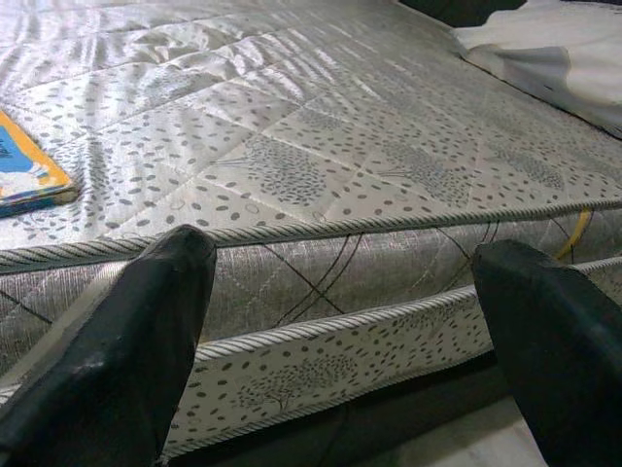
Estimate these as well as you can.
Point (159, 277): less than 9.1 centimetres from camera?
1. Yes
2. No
1

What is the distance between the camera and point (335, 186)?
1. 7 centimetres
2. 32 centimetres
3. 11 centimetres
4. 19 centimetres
2

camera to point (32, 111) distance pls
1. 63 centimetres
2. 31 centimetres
2

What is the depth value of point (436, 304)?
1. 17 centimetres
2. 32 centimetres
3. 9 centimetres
2

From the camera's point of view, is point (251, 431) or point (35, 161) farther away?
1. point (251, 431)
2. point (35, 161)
1

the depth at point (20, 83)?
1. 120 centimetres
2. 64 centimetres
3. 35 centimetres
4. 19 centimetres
3

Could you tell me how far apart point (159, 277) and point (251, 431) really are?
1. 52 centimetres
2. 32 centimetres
2

